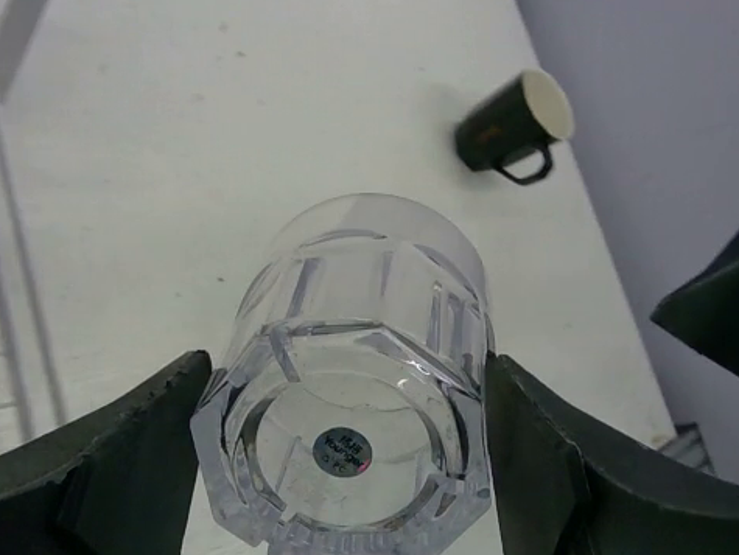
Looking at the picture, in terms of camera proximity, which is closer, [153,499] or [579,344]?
[153,499]

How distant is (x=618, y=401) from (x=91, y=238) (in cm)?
61.2

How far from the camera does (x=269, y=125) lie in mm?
517

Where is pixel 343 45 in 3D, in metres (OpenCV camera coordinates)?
(-0.026, -0.233, 0.608)

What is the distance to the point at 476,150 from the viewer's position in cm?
66.1

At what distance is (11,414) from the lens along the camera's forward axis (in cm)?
33.6

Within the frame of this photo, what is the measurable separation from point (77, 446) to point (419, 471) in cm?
7.8

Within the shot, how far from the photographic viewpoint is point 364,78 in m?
0.61

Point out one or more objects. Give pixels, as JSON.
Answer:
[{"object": "faceted glass", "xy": [353, 381]}]

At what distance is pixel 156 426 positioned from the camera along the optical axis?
11.6 cm

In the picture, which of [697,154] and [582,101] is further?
[582,101]

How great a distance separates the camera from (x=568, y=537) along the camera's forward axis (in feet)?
0.30

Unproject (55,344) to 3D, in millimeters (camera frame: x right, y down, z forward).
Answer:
(-188, 40, 362)

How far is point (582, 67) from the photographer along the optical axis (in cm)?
90.4

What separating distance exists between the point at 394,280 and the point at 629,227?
82.0 cm

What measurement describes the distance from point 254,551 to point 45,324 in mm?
195

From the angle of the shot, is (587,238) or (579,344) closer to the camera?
(579,344)

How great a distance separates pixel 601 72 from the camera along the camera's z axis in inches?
34.83
